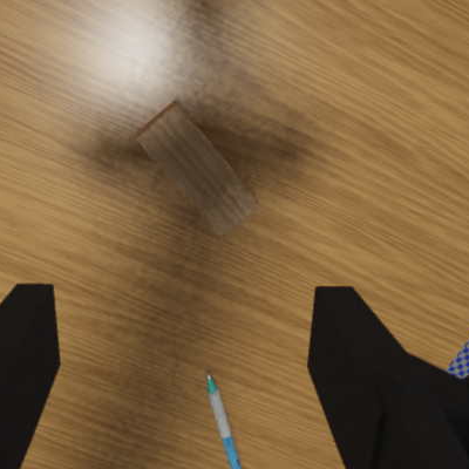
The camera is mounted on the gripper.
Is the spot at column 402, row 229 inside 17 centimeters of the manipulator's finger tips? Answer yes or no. no
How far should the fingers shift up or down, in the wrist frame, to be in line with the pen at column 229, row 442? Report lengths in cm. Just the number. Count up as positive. -22.1
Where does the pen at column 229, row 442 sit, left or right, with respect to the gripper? right
